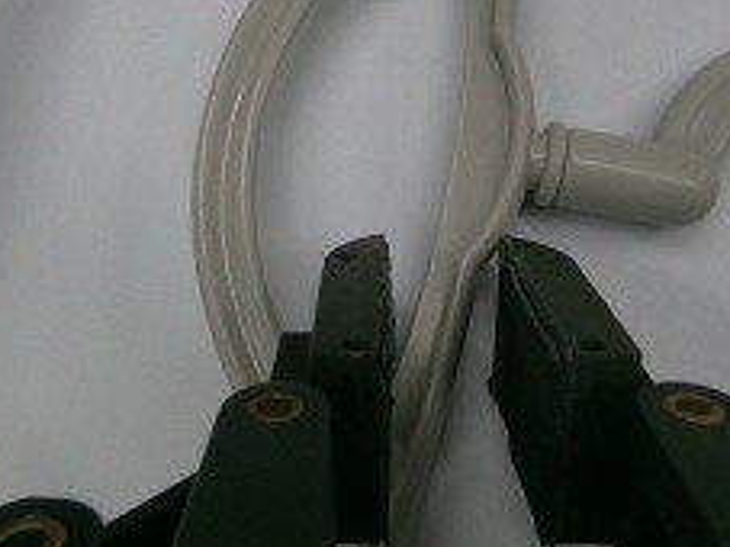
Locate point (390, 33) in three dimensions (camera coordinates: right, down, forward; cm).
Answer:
(0.5, -4.3, 12.4)

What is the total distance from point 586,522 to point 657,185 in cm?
5.4

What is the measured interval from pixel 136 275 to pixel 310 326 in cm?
3.8

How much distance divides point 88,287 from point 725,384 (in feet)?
0.340

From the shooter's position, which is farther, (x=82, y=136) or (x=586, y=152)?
(x=82, y=136)

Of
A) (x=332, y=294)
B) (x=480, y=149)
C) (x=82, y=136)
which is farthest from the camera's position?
(x=82, y=136)

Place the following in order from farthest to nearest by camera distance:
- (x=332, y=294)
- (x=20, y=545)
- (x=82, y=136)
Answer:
(x=82, y=136) > (x=332, y=294) > (x=20, y=545)

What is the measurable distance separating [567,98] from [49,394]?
0.100m

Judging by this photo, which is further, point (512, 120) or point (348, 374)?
point (512, 120)

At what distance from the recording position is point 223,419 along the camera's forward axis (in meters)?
0.065

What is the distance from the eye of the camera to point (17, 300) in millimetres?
121

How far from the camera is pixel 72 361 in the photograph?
117 millimetres

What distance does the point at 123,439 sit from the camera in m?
0.113

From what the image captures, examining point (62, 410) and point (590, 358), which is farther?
point (62, 410)

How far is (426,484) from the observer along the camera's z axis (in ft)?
0.343

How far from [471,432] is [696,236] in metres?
0.048

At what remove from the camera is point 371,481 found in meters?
0.073

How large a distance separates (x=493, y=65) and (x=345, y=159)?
0.032 m

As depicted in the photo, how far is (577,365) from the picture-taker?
0.068m

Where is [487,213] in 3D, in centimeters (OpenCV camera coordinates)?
(1.7, -0.9, 9.9)

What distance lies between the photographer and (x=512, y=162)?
4.12 inches

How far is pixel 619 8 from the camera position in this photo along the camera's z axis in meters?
0.121

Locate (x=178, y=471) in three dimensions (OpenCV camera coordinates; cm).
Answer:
(-2.9, 3.1, 11.1)
